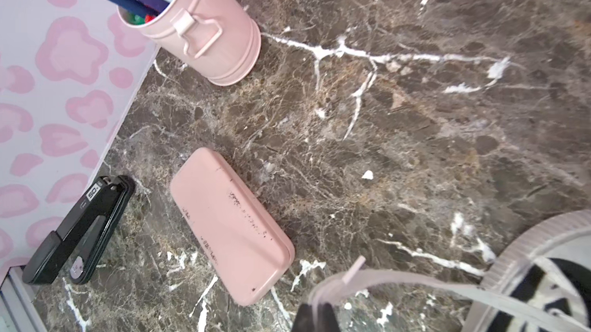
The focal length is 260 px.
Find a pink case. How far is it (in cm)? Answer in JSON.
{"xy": [249, 251], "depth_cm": 25.6}
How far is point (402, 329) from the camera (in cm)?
22.6
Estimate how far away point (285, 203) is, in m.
0.28
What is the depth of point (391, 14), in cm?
27.8
